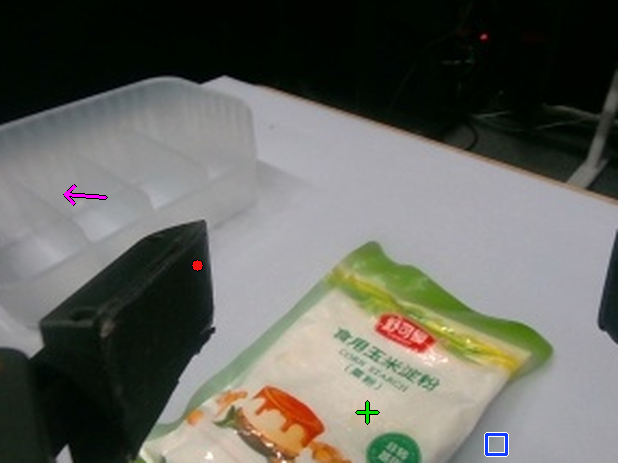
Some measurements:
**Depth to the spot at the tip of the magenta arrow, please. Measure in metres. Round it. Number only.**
0.45

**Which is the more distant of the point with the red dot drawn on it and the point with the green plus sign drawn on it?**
point with the green plus sign drawn on it

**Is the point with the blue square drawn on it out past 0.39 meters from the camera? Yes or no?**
no

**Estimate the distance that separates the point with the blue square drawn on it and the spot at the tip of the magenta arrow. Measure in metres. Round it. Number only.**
0.41

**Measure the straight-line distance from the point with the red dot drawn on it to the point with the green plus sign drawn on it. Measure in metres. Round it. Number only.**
0.18

